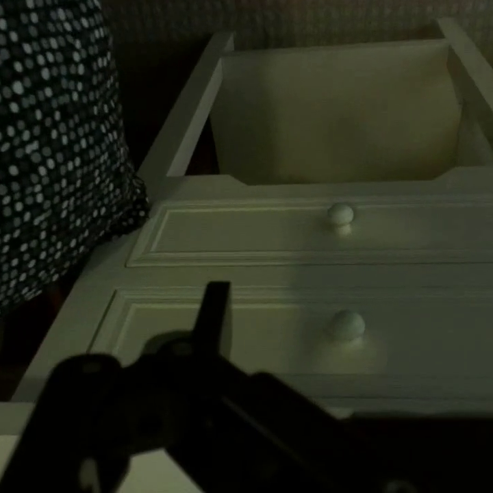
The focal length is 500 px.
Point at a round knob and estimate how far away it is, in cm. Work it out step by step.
Location: (347, 326)
Edges: (329, 325), (365, 325)
Apparent size = 365 - 329 = 36 px
Actual size ~ 2.0 cm
Depth = focal length * actual size / apparent size = 500 * 2.0 / 36 = 27.8 cm
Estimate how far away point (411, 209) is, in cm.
37.5
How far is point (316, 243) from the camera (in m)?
0.35
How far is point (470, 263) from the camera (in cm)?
32.5
